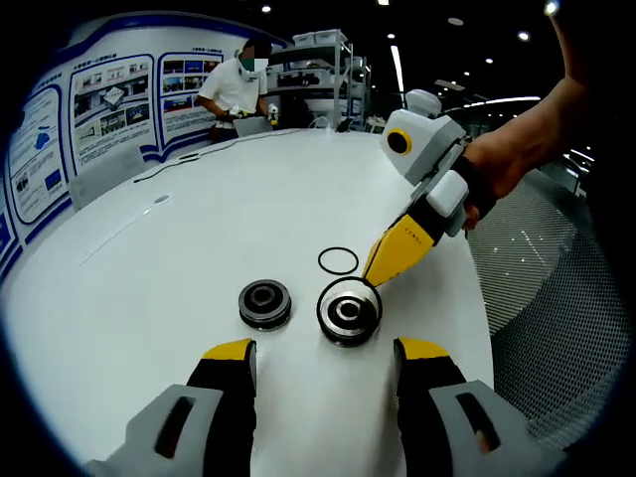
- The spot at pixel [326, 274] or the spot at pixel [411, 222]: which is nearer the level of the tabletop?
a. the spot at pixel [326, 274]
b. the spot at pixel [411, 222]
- a
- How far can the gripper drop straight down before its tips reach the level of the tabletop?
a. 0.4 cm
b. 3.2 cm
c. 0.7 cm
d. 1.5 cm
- b
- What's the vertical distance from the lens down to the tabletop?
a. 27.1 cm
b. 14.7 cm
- b
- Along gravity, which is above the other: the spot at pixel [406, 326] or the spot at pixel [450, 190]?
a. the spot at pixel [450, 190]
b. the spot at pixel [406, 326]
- a
